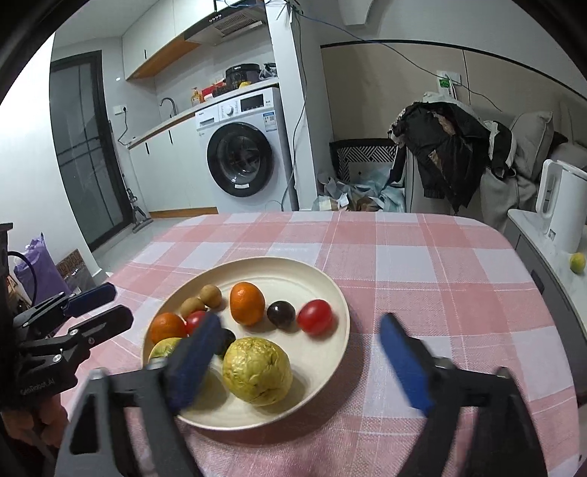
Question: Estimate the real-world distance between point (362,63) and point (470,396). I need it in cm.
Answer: 186.3 cm

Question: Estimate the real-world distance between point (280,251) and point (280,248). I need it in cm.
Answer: 1.1 cm

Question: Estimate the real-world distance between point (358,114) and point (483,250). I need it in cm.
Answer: 157.5 cm

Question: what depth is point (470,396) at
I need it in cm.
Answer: 4.5 cm

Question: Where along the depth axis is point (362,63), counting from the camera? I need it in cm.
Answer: 127.6 cm

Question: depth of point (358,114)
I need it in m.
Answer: 1.500 m

